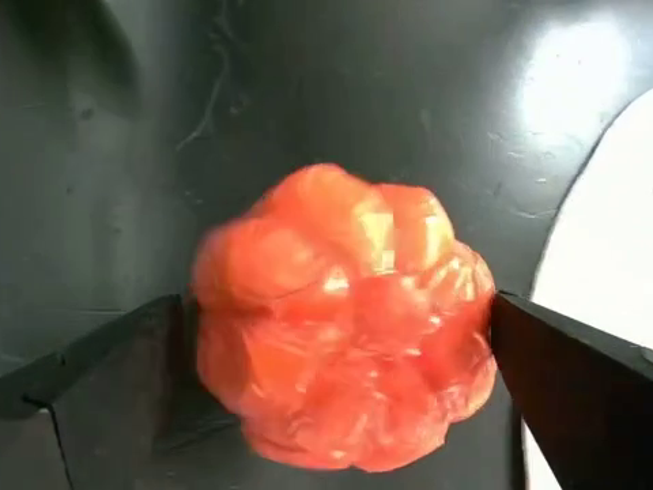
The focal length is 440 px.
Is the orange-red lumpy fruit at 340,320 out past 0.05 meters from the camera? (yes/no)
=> yes
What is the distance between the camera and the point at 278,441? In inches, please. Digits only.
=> 3.9
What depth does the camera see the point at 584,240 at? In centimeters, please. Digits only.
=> 19.6
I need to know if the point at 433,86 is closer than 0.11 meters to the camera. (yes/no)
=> no
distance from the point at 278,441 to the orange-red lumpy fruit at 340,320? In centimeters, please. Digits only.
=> 3.1
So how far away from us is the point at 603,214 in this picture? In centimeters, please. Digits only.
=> 20.3
